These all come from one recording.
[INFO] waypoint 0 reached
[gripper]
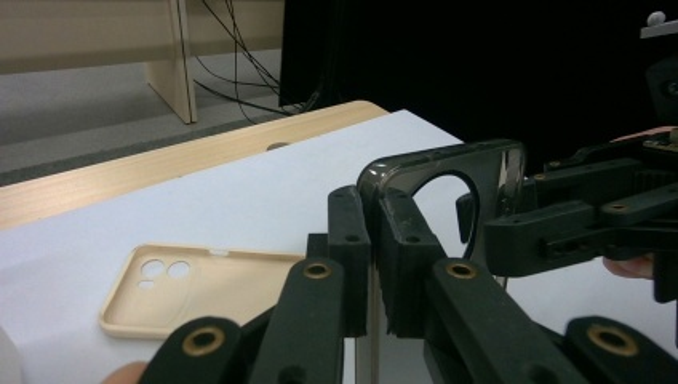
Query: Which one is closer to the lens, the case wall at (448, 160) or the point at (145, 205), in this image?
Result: the case wall at (448, 160)
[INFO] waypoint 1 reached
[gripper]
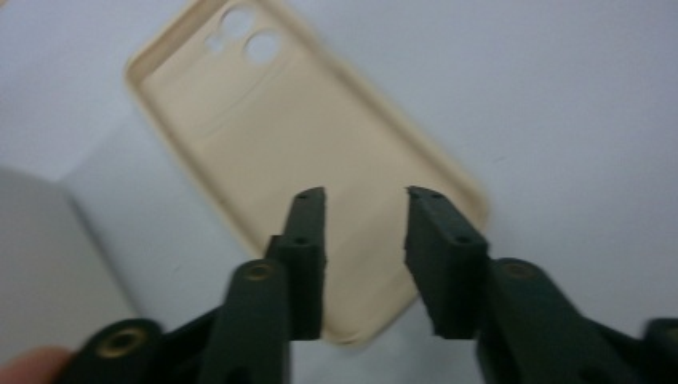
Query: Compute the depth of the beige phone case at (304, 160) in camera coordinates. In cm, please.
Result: 14.9 cm
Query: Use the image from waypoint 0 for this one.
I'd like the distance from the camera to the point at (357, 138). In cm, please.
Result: 51.5 cm
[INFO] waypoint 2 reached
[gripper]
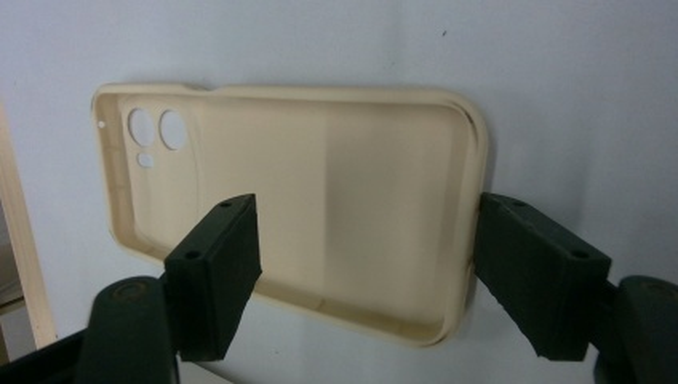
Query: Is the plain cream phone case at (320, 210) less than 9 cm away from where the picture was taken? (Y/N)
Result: N
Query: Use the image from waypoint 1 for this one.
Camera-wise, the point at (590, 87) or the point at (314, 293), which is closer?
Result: the point at (314, 293)
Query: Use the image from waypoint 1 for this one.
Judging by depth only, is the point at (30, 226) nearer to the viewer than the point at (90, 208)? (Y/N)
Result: Y
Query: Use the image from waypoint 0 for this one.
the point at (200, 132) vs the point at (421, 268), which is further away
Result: the point at (200, 132)
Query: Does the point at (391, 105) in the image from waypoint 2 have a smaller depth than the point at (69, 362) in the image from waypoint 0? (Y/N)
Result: Y
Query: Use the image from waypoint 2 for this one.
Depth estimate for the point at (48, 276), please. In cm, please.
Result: 23.8 cm
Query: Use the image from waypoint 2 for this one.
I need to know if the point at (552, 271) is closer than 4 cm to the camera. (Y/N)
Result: N
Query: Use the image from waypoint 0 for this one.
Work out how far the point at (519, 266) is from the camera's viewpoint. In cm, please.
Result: 11.9 cm
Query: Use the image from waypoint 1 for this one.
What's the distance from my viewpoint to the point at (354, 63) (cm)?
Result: 15.4 cm
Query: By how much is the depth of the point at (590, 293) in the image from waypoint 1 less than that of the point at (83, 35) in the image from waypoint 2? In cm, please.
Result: 4.6 cm
